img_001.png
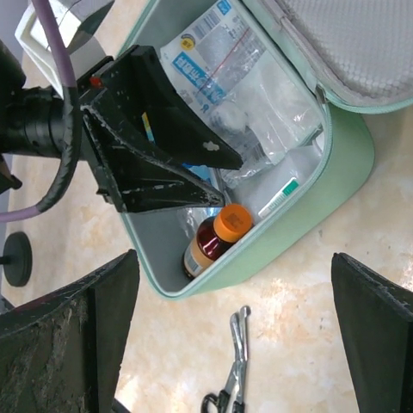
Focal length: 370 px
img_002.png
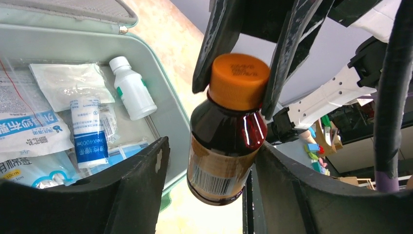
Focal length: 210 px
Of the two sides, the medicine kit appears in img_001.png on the right.
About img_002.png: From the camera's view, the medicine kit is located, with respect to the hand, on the left.
